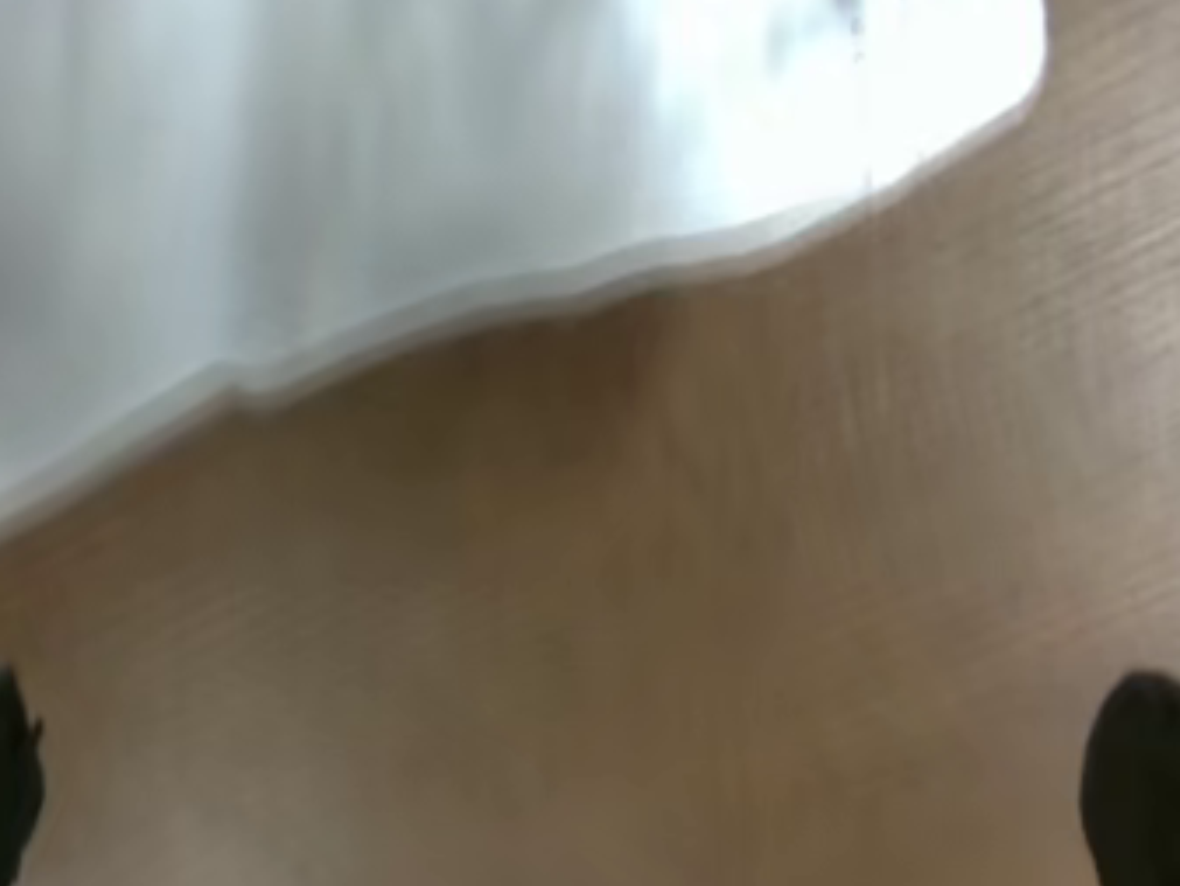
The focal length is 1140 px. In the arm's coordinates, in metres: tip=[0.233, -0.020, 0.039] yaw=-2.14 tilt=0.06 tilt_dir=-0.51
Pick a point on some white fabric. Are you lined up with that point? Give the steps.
White fabric: pixel (92, 43)
Spot straight below the gripper: (563, 434)
Gap right in the picture ≈ -0.052 m
Gap up in the picture ≈ 0.048 m
Picture right, in the arm's axes = (cos(yaw), sin(yaw)) = (cos(-2.14), sin(-2.14)) = (-0.539, -0.842)
Picture up, in the arm's axes = (-sin(yaw), cos(yaw)) = (0.842, -0.539)
Move = gap right · picture right + gap up · picture up = -0.052 · (-0.539, -0.842) + 0.048 · (0.842, -0.539) = (0.068, 0.018) m
Target = tip + move = (0.233, -0.020) + (0.068, 0.018) = (0.301, -0.002) m
Length of the move = √(0.068² + 0.018²) = 0.070 m
Lined up (within 0.02 m)? 0.070 ≥ 0.02, so no
